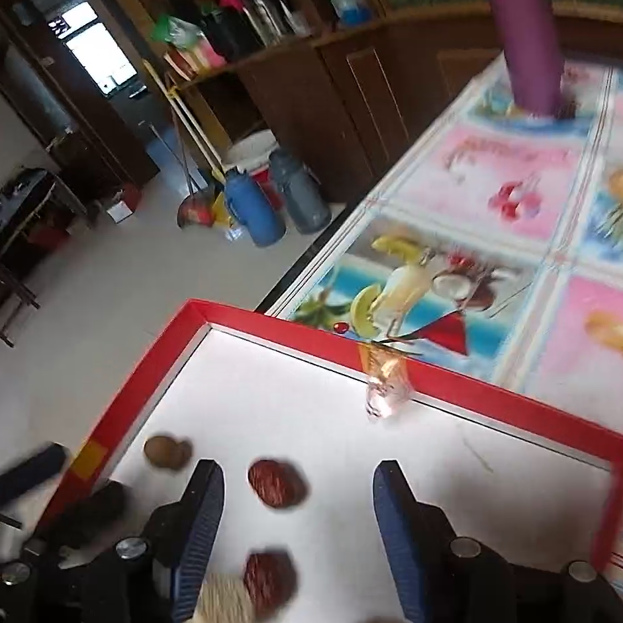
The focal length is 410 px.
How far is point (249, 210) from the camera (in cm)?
151.0
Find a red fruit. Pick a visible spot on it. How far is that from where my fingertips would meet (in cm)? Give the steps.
Where the fingertips would meet: pixel (301, 476), depth ≈ 12.9 cm
Red fruit: pixel (277, 483), depth ≈ 17.4 cm
Ahead = object depth - fingertip depth = 17.4 - 12.9 = 4.5 cm
Right of the fingertips ≈ -1.0 cm
Down from the fingertips ≈ 1.6 cm
Straight-line distance = √(ahead² + right² + down²) = √(4.5² + (-1.0)² + 1.6²) = 4.9 cm
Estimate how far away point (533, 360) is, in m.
0.179
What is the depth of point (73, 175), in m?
3.309
